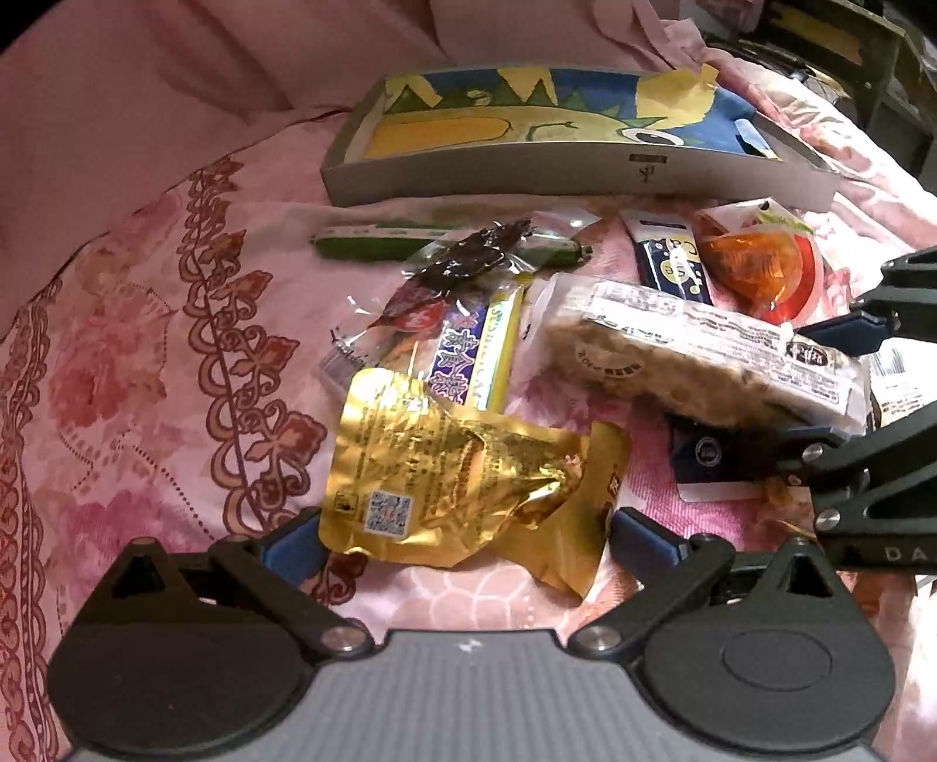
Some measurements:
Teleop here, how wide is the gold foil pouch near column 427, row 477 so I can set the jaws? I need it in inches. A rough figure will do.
approx. 2 inches
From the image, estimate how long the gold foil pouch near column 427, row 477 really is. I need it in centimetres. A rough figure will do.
approx. 7 centimetres
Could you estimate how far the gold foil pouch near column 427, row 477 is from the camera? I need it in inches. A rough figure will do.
approx. 5 inches
